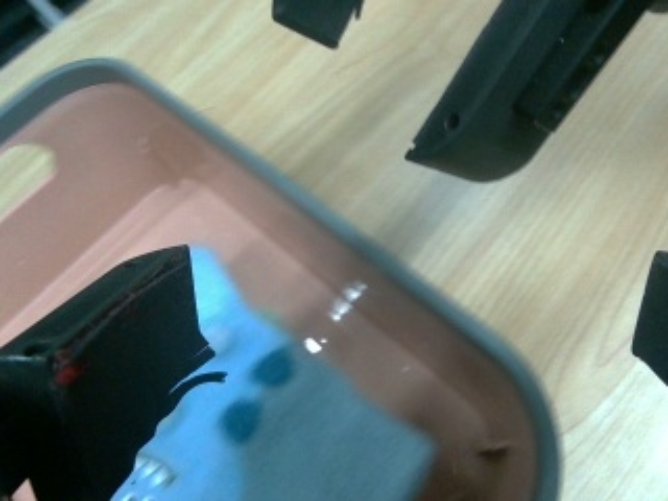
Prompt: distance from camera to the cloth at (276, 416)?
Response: 15.1 centimetres

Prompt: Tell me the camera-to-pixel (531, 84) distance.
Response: 7.5 centimetres

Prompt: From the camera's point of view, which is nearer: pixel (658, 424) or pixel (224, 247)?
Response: Pixel (658, 424)

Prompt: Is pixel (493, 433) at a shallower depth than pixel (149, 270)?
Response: No

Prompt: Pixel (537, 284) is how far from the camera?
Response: 21.5 centimetres

